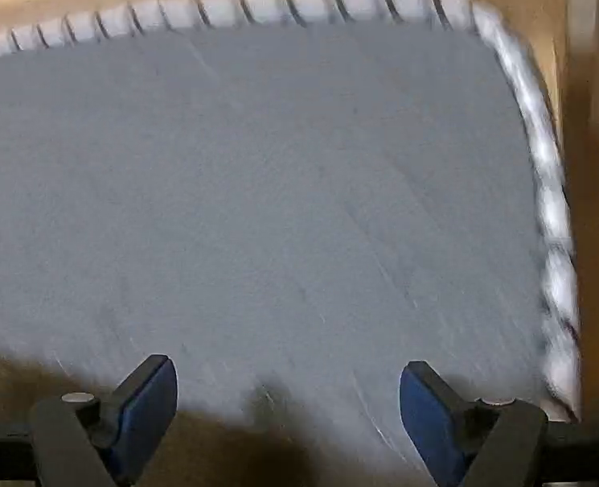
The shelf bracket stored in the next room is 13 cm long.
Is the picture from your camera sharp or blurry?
The picture is rather blurry, with soft edges and smeared detail.
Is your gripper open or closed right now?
It is open.
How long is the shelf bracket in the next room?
The shelf bracket is 13 cm long.
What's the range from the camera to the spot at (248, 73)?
Around 28.9 cm.
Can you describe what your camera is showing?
A flat grey surface with faint streaks fills most of the view, bordered along the top and right by a white edging with dark bands wrapped across it. Brownish areas show beyond the edging, and a dark shadow lies along the bottom. Two dark gripper fingers with bluish inner pads reach in from the lower corners.
